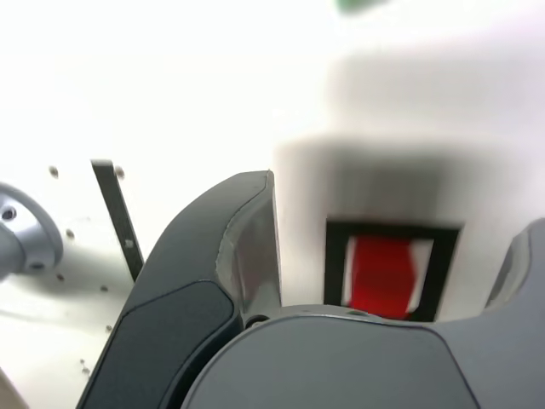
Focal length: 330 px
If I'm looking through this camera, how far away is the spot at pixel (121, 35) (mm)? Return JSON.
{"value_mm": 216}
Estimate the distance between the camera and the spot at pixel (38, 329). [mm] Return JSON.
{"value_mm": 416}
The spot at pixel (329, 210) nearer to the lens than the spot at pixel (36, 265)? Return JSON.
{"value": true}
Between the spot at pixel (36, 265) and the spot at pixel (455, 248), how far is it (mm)? Return JSON.
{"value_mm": 375}
please estimate depth for the spot at pixel (455, 248)
[mm] Return JSON.
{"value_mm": 245}
I want to know how far the spot at pixel (425, 200) is from the camera. [mm] Return JSON.
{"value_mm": 231}
Please estimate how far the spot at pixel (121, 35) lies from the spot at pixel (329, 210). [mm] Return JSON.
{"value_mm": 186}
The spot at pixel (200, 134) — depth (mm)? Return JSON.
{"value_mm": 239}
